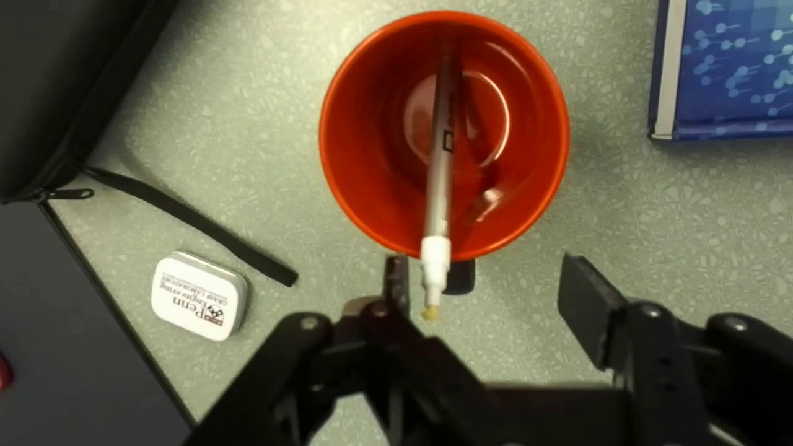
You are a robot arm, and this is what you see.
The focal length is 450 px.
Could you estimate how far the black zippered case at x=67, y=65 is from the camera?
approximately 8.4 in
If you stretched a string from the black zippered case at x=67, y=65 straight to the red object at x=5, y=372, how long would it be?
approximately 10.2 in
